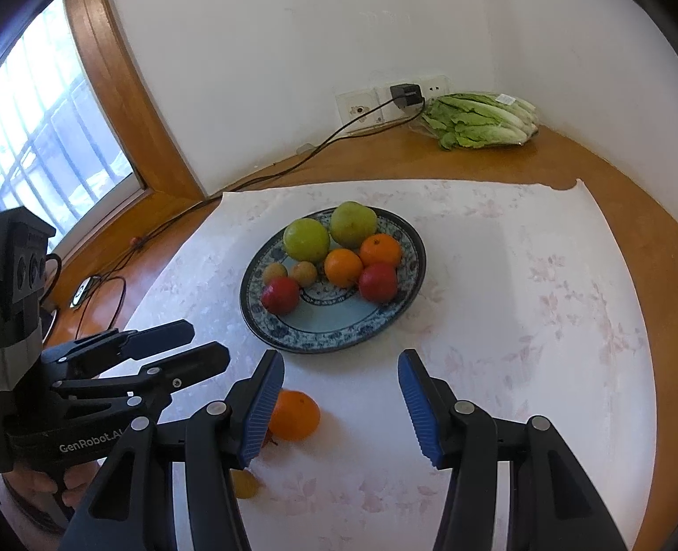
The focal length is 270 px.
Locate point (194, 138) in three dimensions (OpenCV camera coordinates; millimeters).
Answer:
(-290, -280, 446)

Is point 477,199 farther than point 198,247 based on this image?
No

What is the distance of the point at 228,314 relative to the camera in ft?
0.868

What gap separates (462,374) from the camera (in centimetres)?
16.6

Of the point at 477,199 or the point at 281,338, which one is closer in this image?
the point at 281,338

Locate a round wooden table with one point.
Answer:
(642, 201)

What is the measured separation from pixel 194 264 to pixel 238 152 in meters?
0.283

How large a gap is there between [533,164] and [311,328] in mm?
400

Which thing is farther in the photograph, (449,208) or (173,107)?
(173,107)

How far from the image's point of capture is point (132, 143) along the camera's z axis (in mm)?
385

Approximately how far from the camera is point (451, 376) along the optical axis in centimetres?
16.7

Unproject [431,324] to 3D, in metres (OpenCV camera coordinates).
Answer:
(0.071, 0.037, 0.199)

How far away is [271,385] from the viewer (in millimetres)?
96

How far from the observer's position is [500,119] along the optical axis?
33.5 centimetres

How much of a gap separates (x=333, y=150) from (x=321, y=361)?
42.5 cm

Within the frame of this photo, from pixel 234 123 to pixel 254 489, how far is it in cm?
57.3

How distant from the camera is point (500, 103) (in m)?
0.344

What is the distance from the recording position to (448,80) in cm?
47.9
